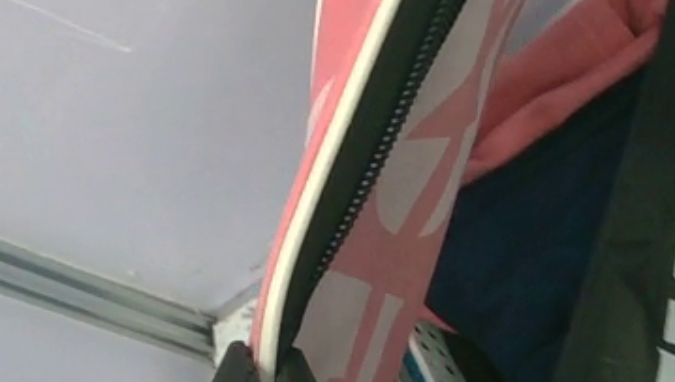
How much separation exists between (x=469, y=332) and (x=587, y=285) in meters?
0.114

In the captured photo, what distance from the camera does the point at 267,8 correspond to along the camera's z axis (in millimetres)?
498

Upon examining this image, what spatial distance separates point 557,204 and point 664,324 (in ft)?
0.413

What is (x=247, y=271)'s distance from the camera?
0.705 m

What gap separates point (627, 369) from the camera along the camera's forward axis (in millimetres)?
339

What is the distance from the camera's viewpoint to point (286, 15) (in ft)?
1.658

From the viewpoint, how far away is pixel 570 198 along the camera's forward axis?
446mm

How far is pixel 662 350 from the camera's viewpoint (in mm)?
333

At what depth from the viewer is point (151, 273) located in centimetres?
68.4

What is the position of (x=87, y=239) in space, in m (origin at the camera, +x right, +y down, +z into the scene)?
(-0.201, 0.040, 0.637)

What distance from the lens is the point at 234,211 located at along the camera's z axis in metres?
0.640

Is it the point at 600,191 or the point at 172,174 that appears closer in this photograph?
the point at 600,191

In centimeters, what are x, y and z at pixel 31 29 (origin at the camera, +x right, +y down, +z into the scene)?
(-18.3, -9.6, 47.9)

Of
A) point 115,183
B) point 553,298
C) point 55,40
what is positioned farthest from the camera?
point 115,183

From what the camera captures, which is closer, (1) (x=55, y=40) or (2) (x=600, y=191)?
(2) (x=600, y=191)

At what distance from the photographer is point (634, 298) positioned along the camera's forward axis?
348mm

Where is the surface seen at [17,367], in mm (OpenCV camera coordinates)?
(-245, 135, 594)

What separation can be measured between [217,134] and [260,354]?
1.488 feet

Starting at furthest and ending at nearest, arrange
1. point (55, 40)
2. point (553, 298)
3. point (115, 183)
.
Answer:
point (115, 183) > point (55, 40) > point (553, 298)

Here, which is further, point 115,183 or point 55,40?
point 115,183

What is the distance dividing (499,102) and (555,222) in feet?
0.258

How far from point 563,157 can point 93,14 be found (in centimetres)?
28.3

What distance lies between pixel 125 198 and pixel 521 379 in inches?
12.92
